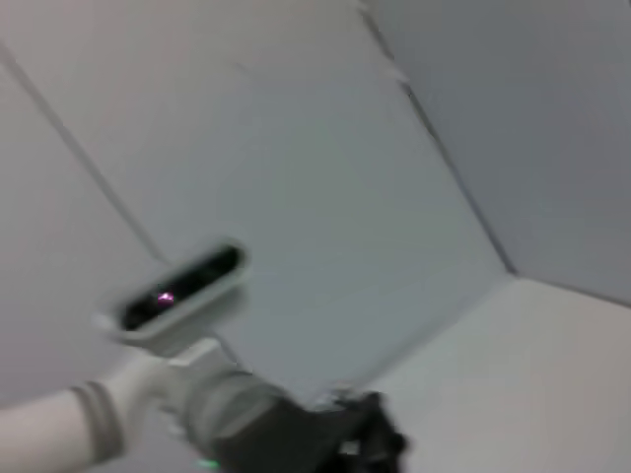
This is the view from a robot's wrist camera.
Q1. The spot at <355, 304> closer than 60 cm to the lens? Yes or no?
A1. No

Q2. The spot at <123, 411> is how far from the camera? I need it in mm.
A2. 415 mm

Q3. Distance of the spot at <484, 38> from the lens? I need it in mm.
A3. 629 mm

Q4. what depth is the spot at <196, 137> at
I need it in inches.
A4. 30.5 in

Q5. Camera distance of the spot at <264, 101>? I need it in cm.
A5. 78.9 cm

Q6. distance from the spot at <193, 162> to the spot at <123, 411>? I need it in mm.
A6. 426 mm

